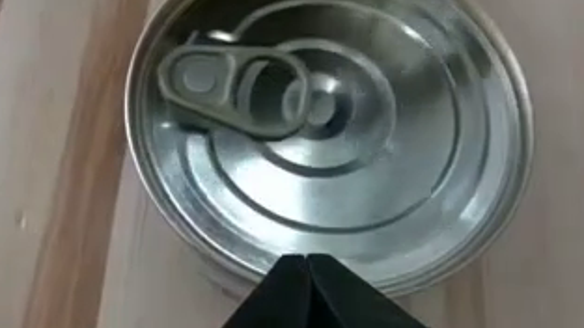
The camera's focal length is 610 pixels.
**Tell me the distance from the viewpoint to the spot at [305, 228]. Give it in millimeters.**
126 millimeters.

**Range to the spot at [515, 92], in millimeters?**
131 millimeters.

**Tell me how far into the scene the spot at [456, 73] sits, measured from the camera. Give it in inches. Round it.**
5 inches.

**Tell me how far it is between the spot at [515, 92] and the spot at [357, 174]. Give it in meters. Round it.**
0.04 meters.

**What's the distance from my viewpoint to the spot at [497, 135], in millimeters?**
130 millimeters.

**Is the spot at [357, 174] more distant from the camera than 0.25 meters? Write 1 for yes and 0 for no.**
0

